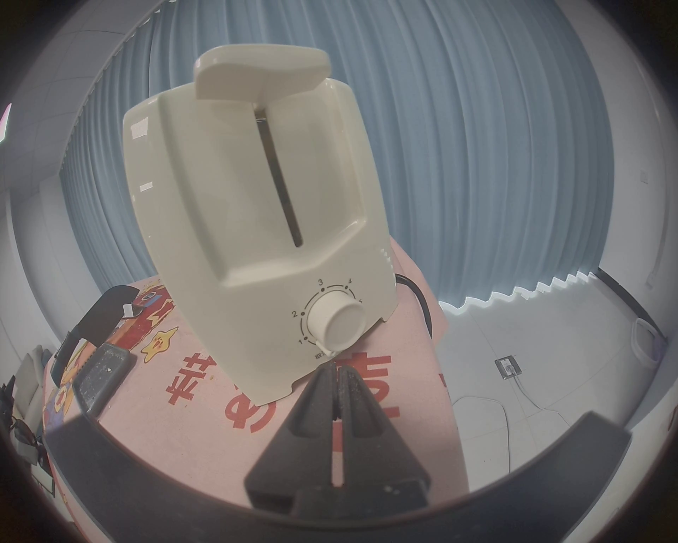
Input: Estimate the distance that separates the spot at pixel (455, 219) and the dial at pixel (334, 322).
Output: Looks like 0.969 meters.
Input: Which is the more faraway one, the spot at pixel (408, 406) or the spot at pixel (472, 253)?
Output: That would be the spot at pixel (472, 253).
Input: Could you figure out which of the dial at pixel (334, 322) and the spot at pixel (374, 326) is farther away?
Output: The spot at pixel (374, 326) sits farther back.
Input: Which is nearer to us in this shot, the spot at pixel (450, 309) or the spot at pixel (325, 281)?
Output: The spot at pixel (325, 281).
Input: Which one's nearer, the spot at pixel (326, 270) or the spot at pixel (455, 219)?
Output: The spot at pixel (326, 270).
